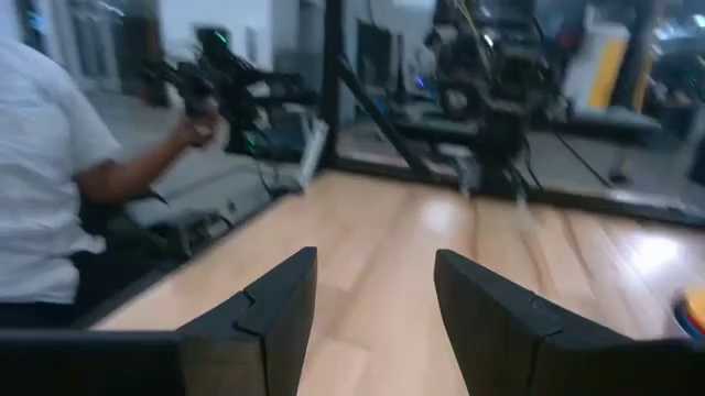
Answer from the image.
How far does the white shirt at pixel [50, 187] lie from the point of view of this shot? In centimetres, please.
The depth is 52.1 centimetres.

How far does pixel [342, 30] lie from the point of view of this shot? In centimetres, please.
The depth is 72.5 centimetres.

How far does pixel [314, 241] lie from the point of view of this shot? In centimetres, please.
The depth is 51.7 centimetres.

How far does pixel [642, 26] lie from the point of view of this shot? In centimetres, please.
The depth is 104.4 centimetres.

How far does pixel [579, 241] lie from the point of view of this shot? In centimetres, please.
The depth is 57.7 centimetres.

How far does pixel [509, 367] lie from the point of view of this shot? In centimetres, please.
The depth is 6.6 centimetres.

